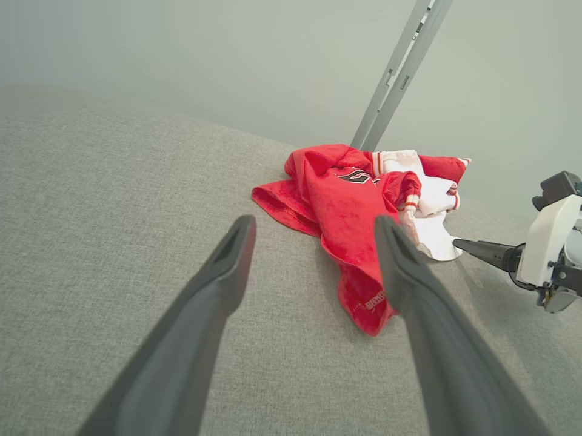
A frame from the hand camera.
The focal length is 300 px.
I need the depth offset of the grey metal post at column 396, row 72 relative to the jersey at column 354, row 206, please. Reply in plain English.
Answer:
The grey metal post at column 396, row 72 is farther from the camera than the jersey at column 354, row 206 by 423 mm.
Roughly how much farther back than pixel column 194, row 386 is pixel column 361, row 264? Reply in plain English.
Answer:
Pixel column 361, row 264 is farther from the camera than pixel column 194, row 386 by 179 mm.
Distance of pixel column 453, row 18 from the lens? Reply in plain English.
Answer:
Measured from the camera, pixel column 453, row 18 is 636 mm away.
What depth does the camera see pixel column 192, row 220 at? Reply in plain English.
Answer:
The range from the camera to pixel column 192, row 220 is 273 mm.
